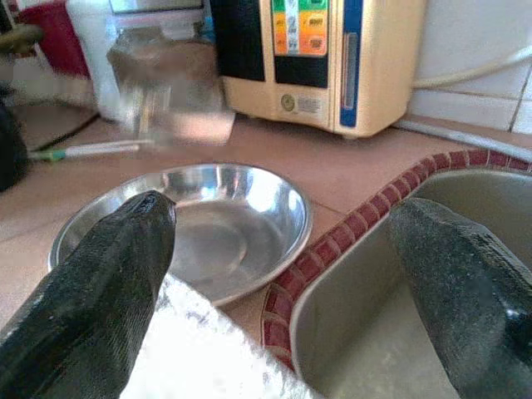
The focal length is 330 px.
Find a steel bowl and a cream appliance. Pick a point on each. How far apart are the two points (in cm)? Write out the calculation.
Steel bowl: pixel (244, 224), depth ≈ 25.6 cm
Cream appliance: pixel (326, 64), depth ≈ 32.6 cm
Difference across the image ≈ 16.9 cm
Depth difference = 32.6 − 25.6 = 7.0 cm
Distance = √(difference across the image² + depth difference²) = √(16.9² + 7.0²) = 18.3 cm
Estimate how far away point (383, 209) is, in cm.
27.4
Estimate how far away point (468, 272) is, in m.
0.066
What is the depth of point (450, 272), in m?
0.072
